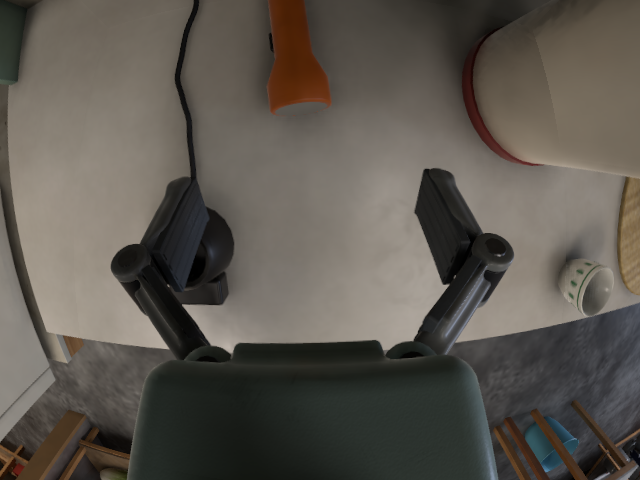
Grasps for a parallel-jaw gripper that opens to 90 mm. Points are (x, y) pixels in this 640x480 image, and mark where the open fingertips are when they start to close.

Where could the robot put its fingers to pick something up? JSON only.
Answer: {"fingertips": [[567, 313], [597, 252]]}

